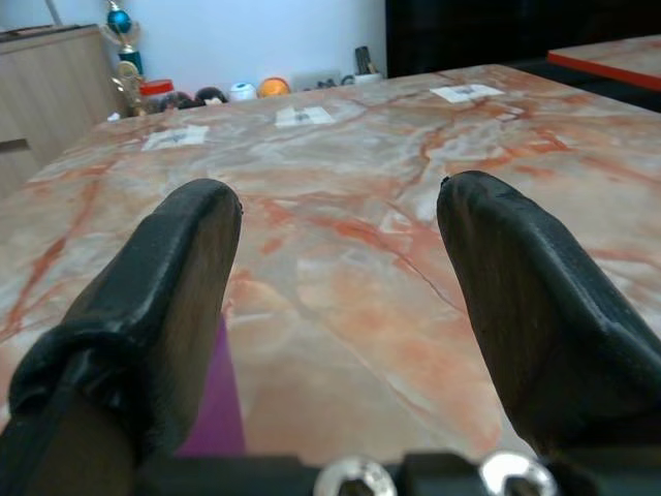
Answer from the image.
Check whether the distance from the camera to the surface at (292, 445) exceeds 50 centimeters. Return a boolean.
false

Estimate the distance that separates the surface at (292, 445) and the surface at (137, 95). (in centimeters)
about 131.0 centimeters

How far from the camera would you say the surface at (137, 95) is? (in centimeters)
about 125.4 centimeters

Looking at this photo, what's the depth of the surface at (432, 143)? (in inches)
about 21.2 inches

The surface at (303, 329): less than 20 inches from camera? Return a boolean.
true

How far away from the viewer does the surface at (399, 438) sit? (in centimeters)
about 20.2 centimeters

